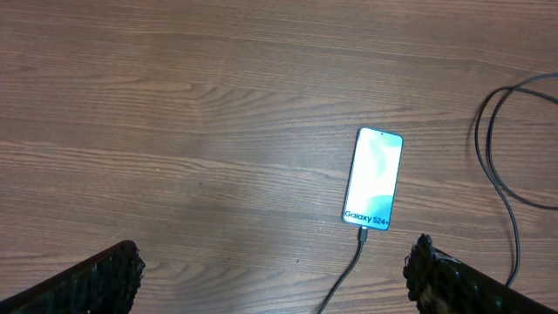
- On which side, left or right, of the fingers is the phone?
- Confirmed: right.
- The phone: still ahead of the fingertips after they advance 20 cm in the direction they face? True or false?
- True
